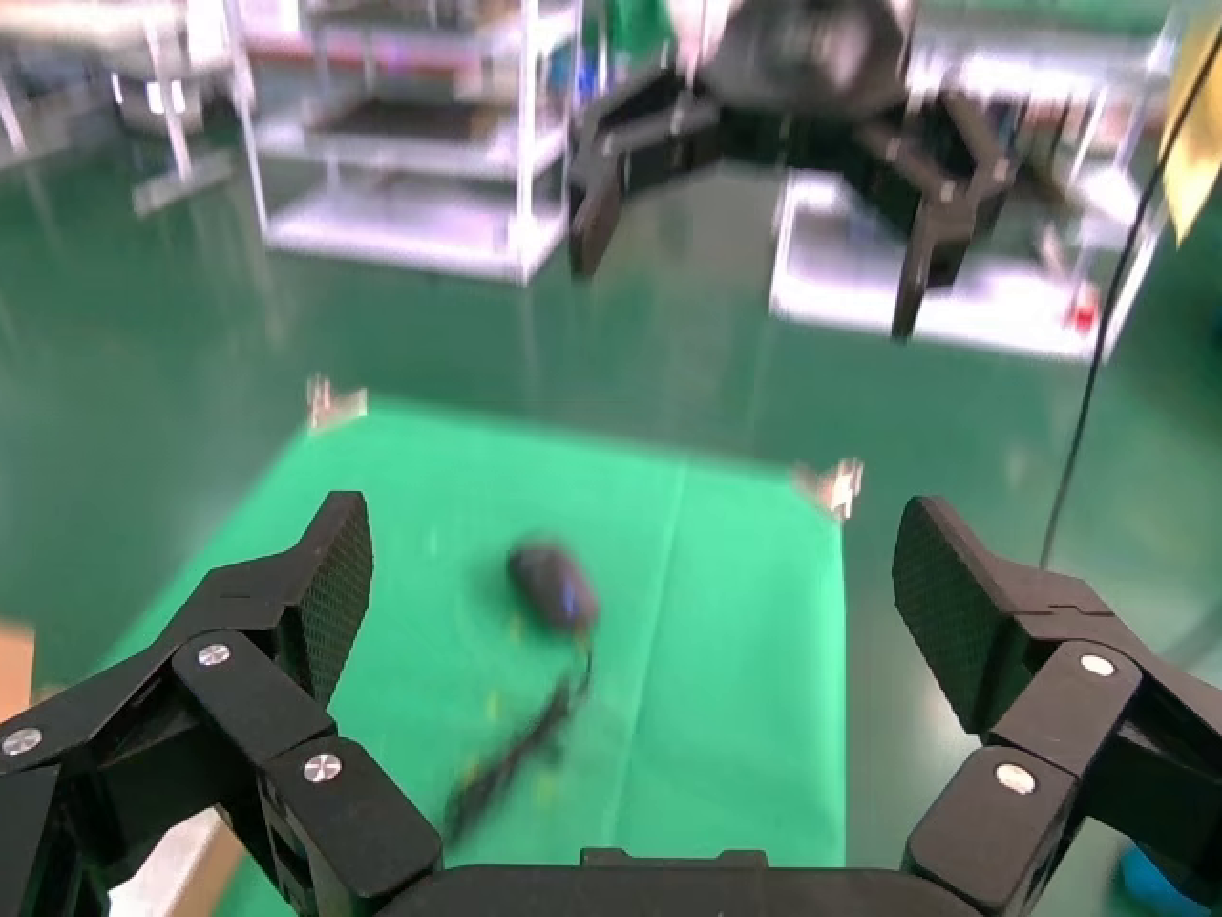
the mouse near (543, 572) z distance from camera (cm) = 58.8
object length the mouse near (543, 572) (cm) = 7.8
true width of the mouse near (543, 572) (cm) = 4.5
